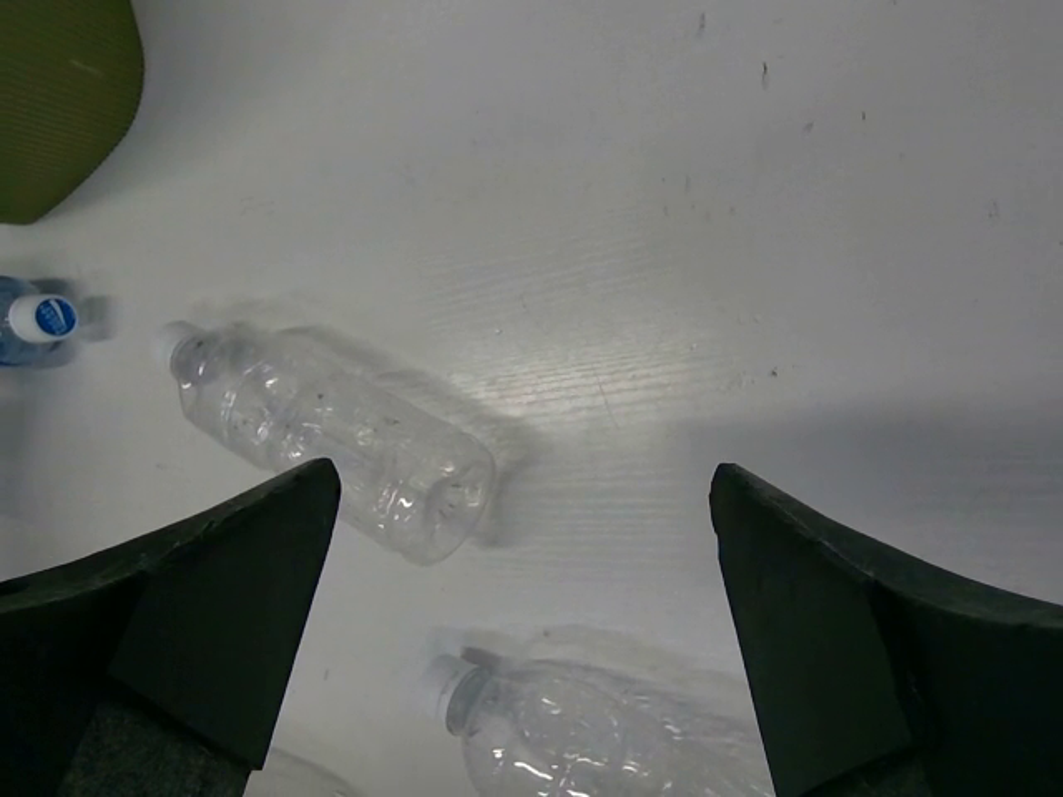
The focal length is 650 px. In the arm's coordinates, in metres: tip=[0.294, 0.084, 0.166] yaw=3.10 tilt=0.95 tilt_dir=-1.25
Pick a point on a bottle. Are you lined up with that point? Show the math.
Bottle: at (271, 394)
Spot straight below the gripper: (682, 436)
Error right in the image ≈ -0.228 m
Error up in the image ≈ 0.016 m
Image right, in the arm's axes = (cos(yaw), sin(yaw)) = (cos(3.10), sin(3.10)) = (-0.999, 0.042)
Image up, in the arm's axes = (-sin(yaw), cos(yaw)) = (-0.042, -0.999)
Move = error right · image right + error up · image up = -0.228 · (-0.999, 0.042) + 0.016 · (-0.042, -0.999) = (0.227, -0.026) m
New position = tip + move = (0.294, 0.084) + (0.227, -0.026) = (0.521, 0.058) m
Distance to move = √(0.227² + (-0.026)²) = 0.228 m
Lined up (within 0.02 m)? 0.228 ≥ 0.02, so no
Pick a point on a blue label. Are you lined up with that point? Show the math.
Blue label: at (57, 316)
Spot straight below the gripper: (682, 436)
Error right in the image ≈ -0.410 m
Error up in the image ≈ 0.066 m
Image right, in the arm's axes = (cos(yaw), sin(yaw)) = (cos(3.10), sin(3.10)) = (-0.999, 0.042)
Image up, in the arm's axes = (-sin(yaw), cos(yaw)) = (-0.042, -0.999)
Move = error right · image right + error up · image up = -0.410 · (-0.999, 0.042) + 0.066 · (-0.042, -0.999) = (0.407, -0.083) m
New position = tip + move = (0.294, 0.084) + (0.407, -0.083) = (0.701, 0.001) m
Distance to move = √(0.407² + (-0.083)²) = 0.415 m
Lined up (within 0.02 m)? 0.415 ≥ 0.02, so no
